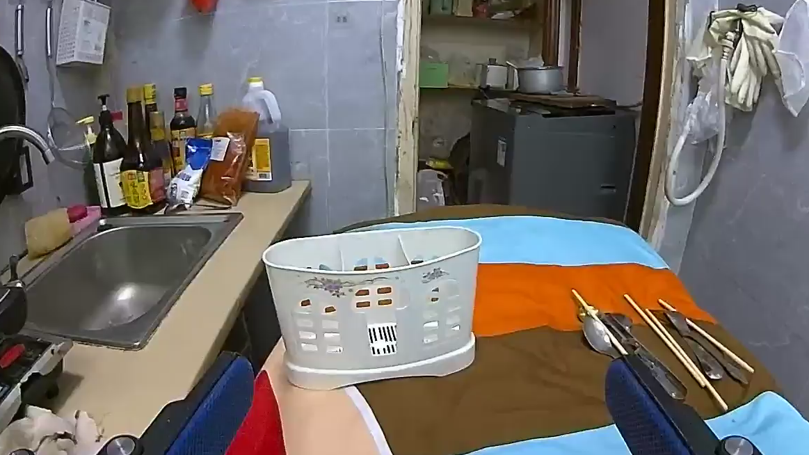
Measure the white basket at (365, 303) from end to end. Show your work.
Real size ≈ 17.4 cm
Edge pixels: (278, 317), (473, 294)
Apparent size = √((473 - 278)² + (317 - 294)²) = 196 px
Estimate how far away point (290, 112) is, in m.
0.918
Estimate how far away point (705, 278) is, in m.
1.034
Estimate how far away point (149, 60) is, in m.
0.820
